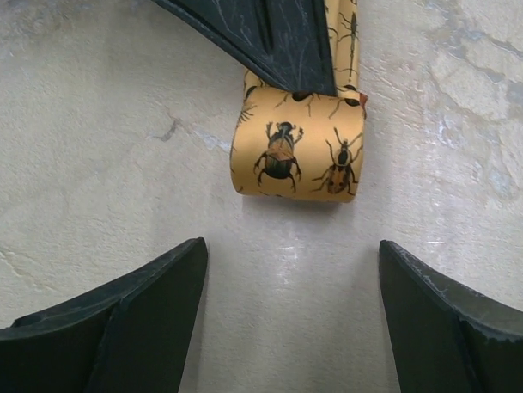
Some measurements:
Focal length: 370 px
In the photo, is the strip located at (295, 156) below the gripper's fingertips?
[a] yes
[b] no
[b] no
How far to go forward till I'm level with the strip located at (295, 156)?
0.013 meters.
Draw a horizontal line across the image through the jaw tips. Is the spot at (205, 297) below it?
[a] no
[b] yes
[b] yes
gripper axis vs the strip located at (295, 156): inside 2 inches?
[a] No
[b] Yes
[b] Yes
